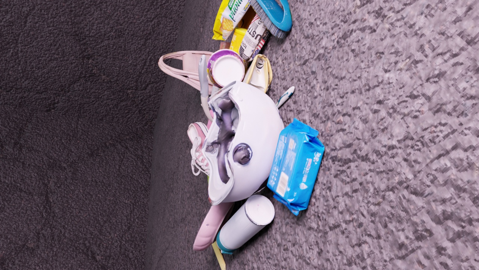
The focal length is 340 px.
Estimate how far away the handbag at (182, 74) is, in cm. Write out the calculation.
Edge pixels: (157, 63), (199, 78)
Actual span across the view ~ 16.7 cm
Span in pixels = sqrt((199 - 157)**2 + (78 - 63)**2) = 45 px
Distance = focal length * actual span / span in pixels = 340 * 16.7 / 45 = 126.2 cm
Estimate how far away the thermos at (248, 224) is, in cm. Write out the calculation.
Edge pixels: (217, 244), (271, 201)
Actual span across the view ~ 15.9 cm
Span in pixels = sqrt((271 - 217)**2 + (244 - 201)**2) = 69 px
Distance = focal length * actual span / span in pixels = 340 * 15.9 / 69 = 78.3 cm
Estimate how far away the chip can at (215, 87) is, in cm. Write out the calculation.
Edge pixels: (224, 41), (211, 96)
Actual span across the view ~ 18.2 cm
Span in pixels = sqrt((224 - 211)**2 + (96 - 41)**2) = 57 px
Distance = focal length * actual span / span in pixels = 340 * 18.2 / 57 = 108.6 cm
